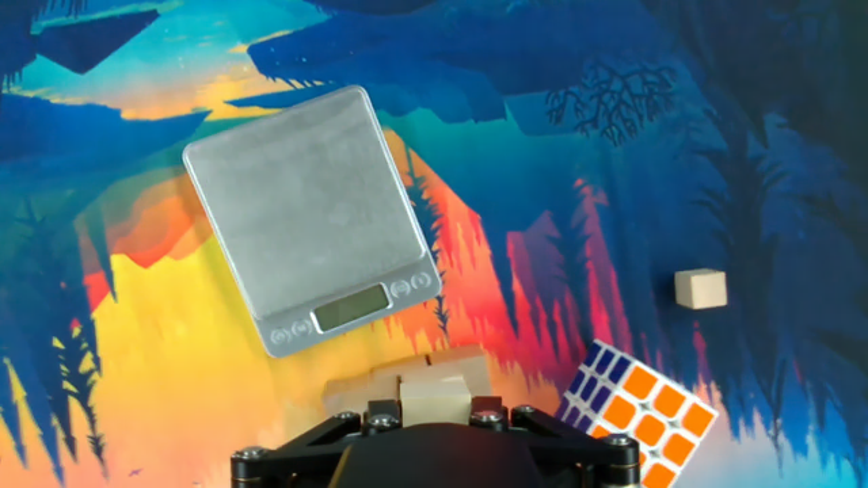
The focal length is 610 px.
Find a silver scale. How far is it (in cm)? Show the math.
Position in the image: (300, 187)
Edge pixels: (271, 117), (354, 326)
Size in the image = √((354 - 271)² + (326 - 117)²) = 225 px
Physical size ≈ 12.5 cm
Distance from the camera = focal length × physical size / size in the image = 610 × 12.5 / 225 = 33.9 cm
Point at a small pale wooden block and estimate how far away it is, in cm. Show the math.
Position in the image: (700, 283)
Edge pixels: (701, 270), (701, 308)
Size in the image = 308 - 270 = 38 px
Physical size ≈ 2.2 cm
Distance from the camera = focal length × physical size / size in the image = 610 × 2.2 / 38 = 35.3 cm
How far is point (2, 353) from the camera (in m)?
0.345
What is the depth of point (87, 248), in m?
0.344
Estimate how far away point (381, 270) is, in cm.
34.6
